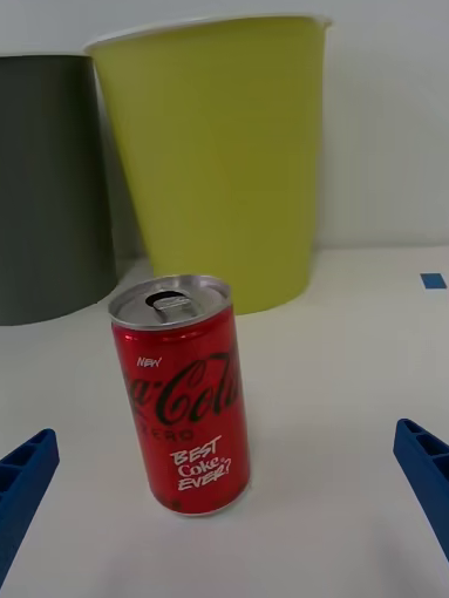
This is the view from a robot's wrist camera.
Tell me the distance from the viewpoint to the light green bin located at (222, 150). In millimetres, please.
345 millimetres
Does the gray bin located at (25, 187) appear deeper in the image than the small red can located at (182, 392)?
yes
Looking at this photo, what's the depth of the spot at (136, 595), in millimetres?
180 millimetres
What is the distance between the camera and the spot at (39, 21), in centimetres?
49.8 centimetres
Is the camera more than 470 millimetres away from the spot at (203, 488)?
no
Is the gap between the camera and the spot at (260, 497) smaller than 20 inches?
yes
